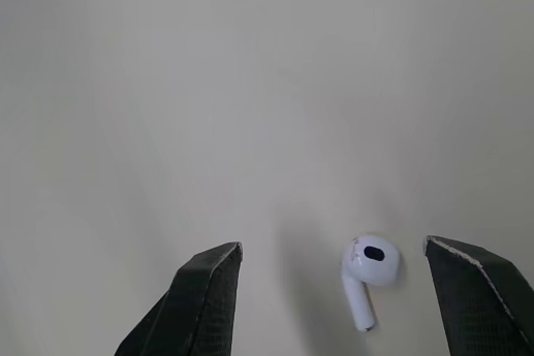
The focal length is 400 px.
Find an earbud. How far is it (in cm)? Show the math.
Pixel: (370, 260)
Edges: (350, 308), (382, 238)
Span in pixels = √((382 - 350)² + (308 - 238)²) = 77 px
Physical span ≈ 2.6 cm
Depth = focal length · physical span / span in pixels = 400 · 2.6 / 77 = 13.5 cm
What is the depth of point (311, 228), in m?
0.14
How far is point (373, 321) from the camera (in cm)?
13.7
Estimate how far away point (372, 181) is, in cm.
13.3
